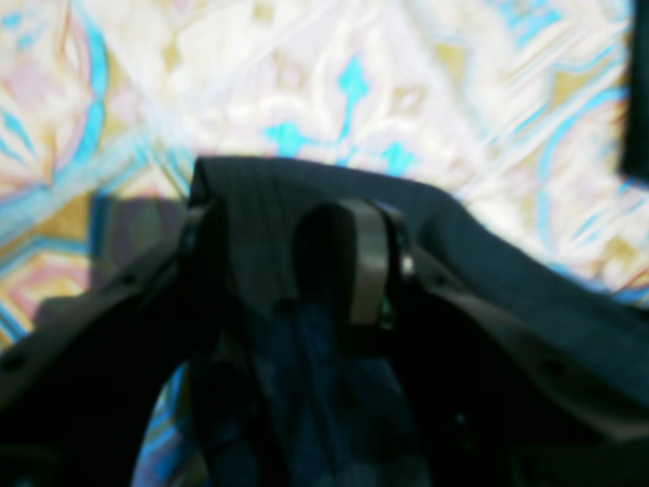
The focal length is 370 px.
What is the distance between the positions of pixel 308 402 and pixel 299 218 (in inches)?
2.41

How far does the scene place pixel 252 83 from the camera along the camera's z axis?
0.122 m

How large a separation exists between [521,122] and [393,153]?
0.175 ft

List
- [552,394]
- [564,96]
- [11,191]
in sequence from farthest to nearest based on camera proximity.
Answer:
[564,96]
[11,191]
[552,394]

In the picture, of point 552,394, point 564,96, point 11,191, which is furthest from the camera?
point 564,96

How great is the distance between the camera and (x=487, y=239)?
144 mm

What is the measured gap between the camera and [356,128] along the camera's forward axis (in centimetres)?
13.2

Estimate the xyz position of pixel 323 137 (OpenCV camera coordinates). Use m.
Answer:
(-0.001, -0.037, 0.129)

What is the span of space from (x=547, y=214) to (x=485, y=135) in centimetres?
4.1

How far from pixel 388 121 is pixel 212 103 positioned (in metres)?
0.062

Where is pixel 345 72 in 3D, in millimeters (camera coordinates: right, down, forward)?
(7, -59, 129)

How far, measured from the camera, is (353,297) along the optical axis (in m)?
0.089

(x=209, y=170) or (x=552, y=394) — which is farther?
(x=209, y=170)

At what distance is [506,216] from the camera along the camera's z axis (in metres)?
0.149

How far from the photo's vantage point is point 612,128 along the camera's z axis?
157 mm

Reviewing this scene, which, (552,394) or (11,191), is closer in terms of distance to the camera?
(552,394)

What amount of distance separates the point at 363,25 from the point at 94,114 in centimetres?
9.5

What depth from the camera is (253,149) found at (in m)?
0.124

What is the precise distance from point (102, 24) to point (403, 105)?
0.103 m

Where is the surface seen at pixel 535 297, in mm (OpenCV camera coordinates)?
(78, 20, 144)

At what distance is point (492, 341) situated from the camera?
0.216ft

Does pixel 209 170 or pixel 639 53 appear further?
pixel 639 53

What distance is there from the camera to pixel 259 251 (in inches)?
4.60
